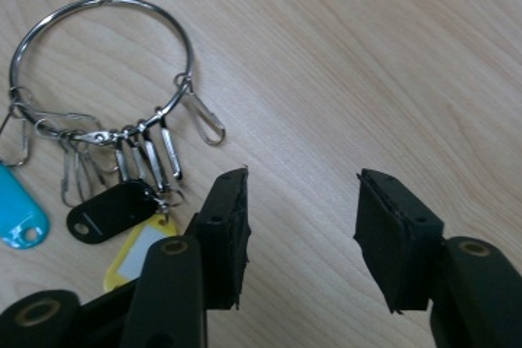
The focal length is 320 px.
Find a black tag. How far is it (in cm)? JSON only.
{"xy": [110, 210], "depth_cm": 15.4}
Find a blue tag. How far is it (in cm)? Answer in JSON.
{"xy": [6, 202], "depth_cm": 15.1}
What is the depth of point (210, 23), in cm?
17.5
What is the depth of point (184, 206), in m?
0.164
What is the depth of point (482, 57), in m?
0.193
